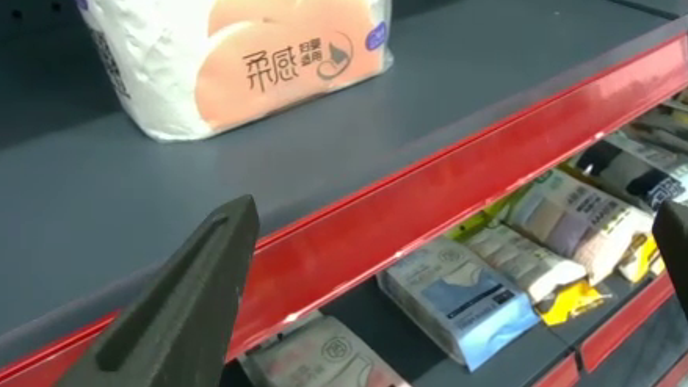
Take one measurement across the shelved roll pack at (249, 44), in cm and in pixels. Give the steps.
Real span ≈ 14.9 cm
Endpoints: (96, 44), (384, 44)
Span in pixels = 384 − 96 = 288 px
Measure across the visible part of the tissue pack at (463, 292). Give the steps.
Real span ≈ 12.7 cm
Endpoints: (425, 331), (490, 266)
Span in pixels = √((490 − 425)² + (331 − 266)²) = 92 px
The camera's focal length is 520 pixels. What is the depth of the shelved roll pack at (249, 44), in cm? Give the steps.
Depth = focal length × real span / span in pixels = 520 × 14.9 / 288 = 26.9 cm
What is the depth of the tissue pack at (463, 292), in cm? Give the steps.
Depth = focal length × real span / span in pixels = 520 × 12.7 / 92 = 71.8 cm
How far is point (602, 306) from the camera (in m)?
0.724
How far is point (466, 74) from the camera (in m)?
0.321
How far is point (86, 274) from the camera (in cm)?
20.4
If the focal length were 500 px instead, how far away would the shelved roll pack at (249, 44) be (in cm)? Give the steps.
Depth = focal length × real span / span in pixels = 500 × 14.9 / 288 = 25.9 cm
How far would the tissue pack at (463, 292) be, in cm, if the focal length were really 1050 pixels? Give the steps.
Depth = focal length × real span / span in pixels = 1050 × 12.7 / 92 = 144.9 cm
